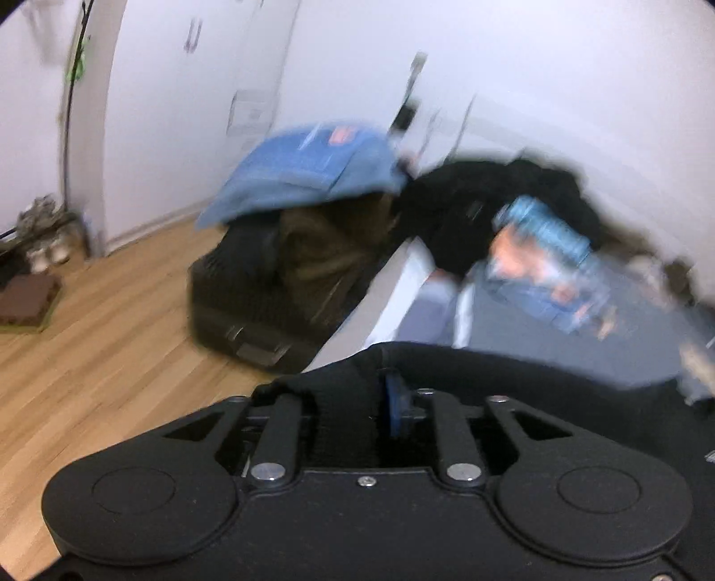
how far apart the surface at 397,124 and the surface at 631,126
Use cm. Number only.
130.9
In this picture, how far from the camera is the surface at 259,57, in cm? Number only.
141.1
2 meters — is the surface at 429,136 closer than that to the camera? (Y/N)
Y
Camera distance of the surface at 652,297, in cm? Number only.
101.5
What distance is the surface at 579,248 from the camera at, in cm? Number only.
69.6
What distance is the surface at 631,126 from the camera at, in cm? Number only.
116.8
